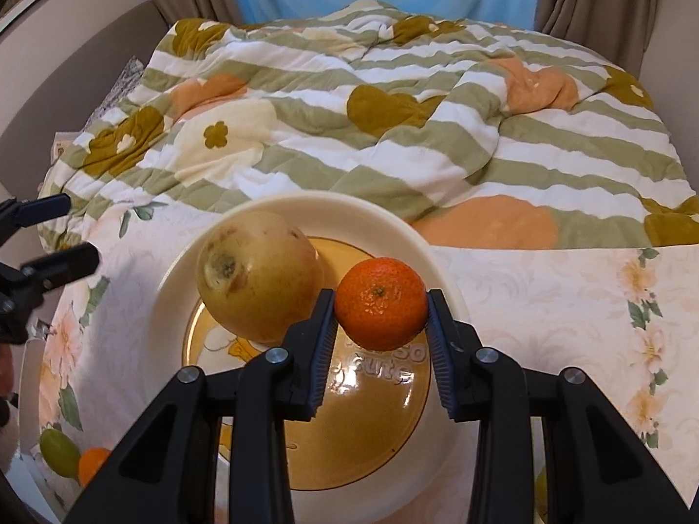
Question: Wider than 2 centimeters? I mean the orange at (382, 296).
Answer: yes

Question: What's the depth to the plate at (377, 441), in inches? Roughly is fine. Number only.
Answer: 5

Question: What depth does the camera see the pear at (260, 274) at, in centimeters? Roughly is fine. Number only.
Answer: 13

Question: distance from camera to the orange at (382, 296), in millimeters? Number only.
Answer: 101

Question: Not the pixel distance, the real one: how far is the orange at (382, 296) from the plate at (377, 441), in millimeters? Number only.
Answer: 94

